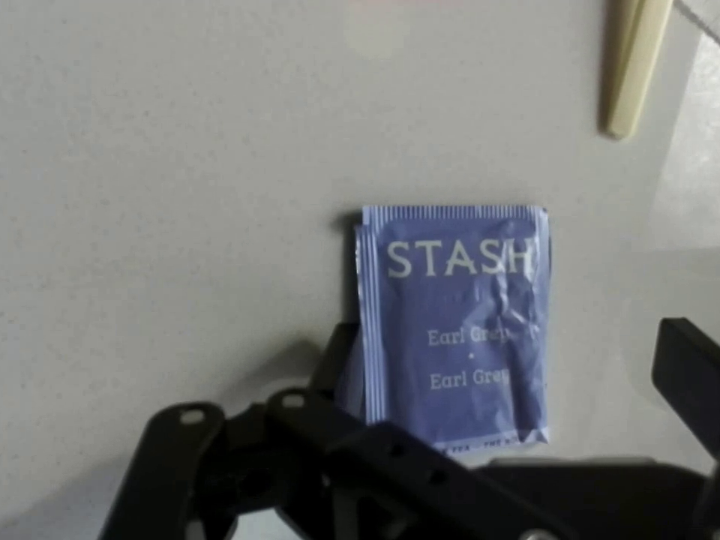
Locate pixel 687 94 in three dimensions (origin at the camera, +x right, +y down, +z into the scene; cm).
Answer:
(12.0, -6.5, 19.3)

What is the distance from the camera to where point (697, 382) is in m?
0.131

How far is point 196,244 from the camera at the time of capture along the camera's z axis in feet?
0.497

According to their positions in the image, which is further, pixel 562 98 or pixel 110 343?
pixel 562 98

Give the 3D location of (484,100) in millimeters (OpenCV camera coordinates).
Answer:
(40, -54, 173)

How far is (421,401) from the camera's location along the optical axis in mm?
158

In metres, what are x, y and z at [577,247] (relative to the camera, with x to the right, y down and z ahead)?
(0.074, -0.008, 0.181)

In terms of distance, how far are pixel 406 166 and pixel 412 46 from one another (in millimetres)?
37

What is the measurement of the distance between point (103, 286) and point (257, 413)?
0.185 feet

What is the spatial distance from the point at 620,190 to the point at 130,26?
159 millimetres

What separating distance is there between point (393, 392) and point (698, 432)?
0.080m

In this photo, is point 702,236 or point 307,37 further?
point 702,236

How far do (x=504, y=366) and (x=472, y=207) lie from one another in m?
0.050

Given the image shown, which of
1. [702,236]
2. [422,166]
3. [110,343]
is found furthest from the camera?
[702,236]

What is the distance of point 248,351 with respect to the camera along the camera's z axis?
0.507 ft

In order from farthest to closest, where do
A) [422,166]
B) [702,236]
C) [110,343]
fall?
1. [702,236]
2. [422,166]
3. [110,343]

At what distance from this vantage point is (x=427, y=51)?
0.169m

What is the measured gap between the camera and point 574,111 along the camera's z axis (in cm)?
18.2

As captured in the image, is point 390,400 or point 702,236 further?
point 702,236

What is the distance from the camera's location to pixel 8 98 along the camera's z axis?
141mm

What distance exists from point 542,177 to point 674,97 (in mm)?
64

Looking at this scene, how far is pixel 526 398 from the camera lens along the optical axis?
0.165 m

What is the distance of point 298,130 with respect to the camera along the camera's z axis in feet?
0.520
